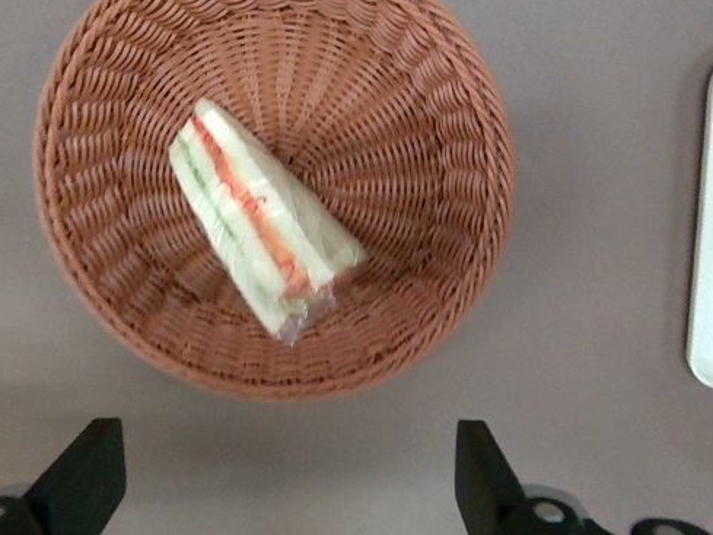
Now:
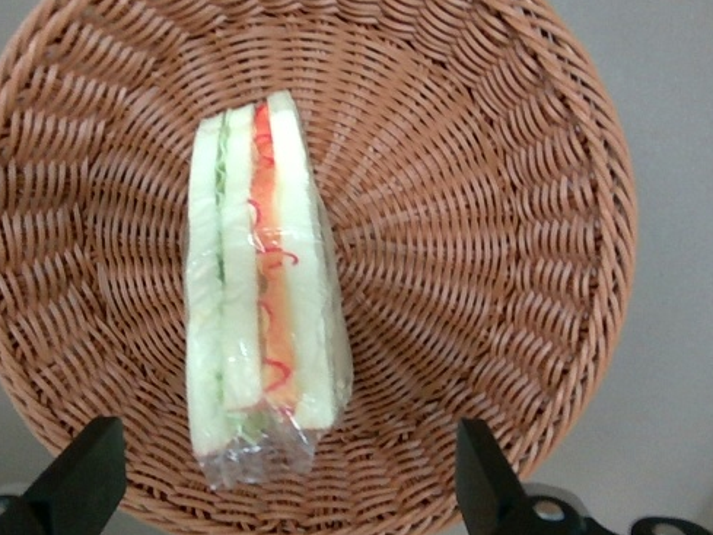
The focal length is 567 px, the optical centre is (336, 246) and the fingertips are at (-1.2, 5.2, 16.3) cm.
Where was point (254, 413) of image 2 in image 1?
[290, 295]
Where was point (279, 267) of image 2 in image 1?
[257, 209]
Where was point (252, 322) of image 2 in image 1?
[261, 248]
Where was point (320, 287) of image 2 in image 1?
[287, 205]
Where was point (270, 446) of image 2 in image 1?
[308, 307]
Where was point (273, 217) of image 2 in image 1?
[238, 182]
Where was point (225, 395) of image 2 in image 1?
[268, 295]
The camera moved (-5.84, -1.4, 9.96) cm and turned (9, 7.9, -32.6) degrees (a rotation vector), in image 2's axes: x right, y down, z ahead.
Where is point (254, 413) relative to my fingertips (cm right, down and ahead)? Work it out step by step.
Same point in image 1: (290, 295)
Lens distortion: small
Corrected for the turn = (290, 295) rotated by (-9, -7.9, 32.6) degrees = (166, 327)
Disparity in x = 166 - 254 = -88 px
Pixels from centre = 166 - 336 = -170 px
Depth = (focal length × move right - pixels from centre × move ahead) / disparity = (567 × (-5.84) - (-170) × 9.96) / (-88) = (-3311.28 - (-1693.2)) / (-88) = -1618.08 / (-88) = 18.4 cm
Right of the camera = (x - centre x) × depth / focal length = (254 - 336) × 18.4 / 567 = -2.7 cm
Down from the camera = (y - centre y) × depth / focal length = (413 - 246) × 18.4 / 567 = 5.4 cm
From the fingertips = (right, down, depth) - fingertips = (-2.7, 5.4, 18.4) - (-1.2, 5.2, 16.3) = (-1.5, 0.2, 2.1) cm
Between the fingers? no
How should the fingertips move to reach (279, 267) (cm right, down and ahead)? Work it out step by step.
Same point in image 1: (257, 209)
Lens distortion: small
Corrected for the turn = (257, 209) rotated by (-9, -7.9, 32.6) degrees = (188, 234)
Disparity in x = 188 - 279 = -91 px
Pixels from centre = 188 - 336 = -148 px
Depth = (focal length × move right - pixels from centre × move ahead) / disparity = (567 × (-5.84) - (-148) × 9.96) / (-91) = (-3311.28 - (-1474.08)) / (-91) = -1837.2 / (-91) = 20.2 cm
Right of the camera = (x - centre x) × depth / focal length = (279 - 336) × 20.2 / 567 = -2.0 cm
Down from the camera = (y - centre y) × depth / focal length = (267 - 246) × 20.2 / 567 = 0.7 cm
From the fingertips = (right, down, depth) - fingertips = (-2.0, 0.7, 20.2) - (-1.2, 5.2, 16.3) = (-0.8, -4.5, 3.9) cm
Between the fingers? no
